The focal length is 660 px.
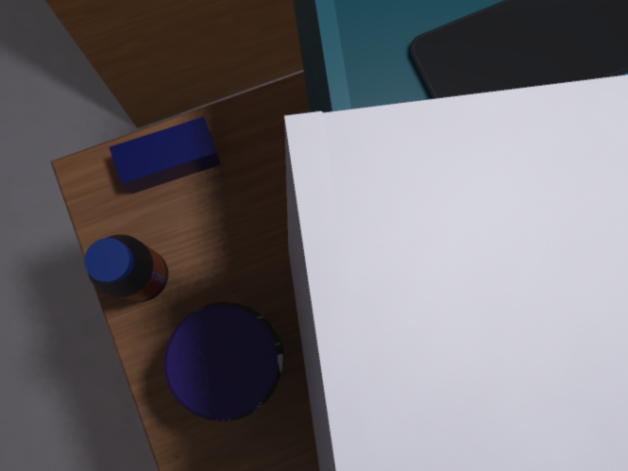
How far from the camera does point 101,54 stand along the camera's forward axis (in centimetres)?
110.7

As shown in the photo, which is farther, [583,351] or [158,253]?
[158,253]

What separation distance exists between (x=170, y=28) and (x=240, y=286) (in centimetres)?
70.0

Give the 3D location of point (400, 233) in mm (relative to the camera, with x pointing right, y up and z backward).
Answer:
(30, 1, -225)

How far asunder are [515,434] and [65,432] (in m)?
1.318

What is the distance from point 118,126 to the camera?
4.794 ft

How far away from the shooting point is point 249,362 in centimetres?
42.9

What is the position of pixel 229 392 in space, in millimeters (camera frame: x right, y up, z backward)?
(-54, -100, -426)

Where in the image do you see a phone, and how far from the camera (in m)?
(534, 44), 0.399 m

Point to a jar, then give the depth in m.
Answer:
[224,361], 0.429 m

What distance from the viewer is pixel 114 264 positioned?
45.2 cm

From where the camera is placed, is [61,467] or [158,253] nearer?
[158,253]

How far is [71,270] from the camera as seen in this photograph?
1408 millimetres

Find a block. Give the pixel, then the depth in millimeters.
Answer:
[164, 156], 534 millimeters

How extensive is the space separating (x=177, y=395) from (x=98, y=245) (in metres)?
0.115

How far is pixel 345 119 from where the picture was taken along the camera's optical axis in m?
0.230

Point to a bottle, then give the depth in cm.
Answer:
[126,268], 45.2 cm

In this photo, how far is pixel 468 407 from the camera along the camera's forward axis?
21.6 cm

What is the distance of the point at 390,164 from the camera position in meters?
0.228

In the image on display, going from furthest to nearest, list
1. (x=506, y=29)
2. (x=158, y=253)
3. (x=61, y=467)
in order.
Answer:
(x=61, y=467) > (x=158, y=253) > (x=506, y=29)

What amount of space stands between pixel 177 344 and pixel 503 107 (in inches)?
10.87
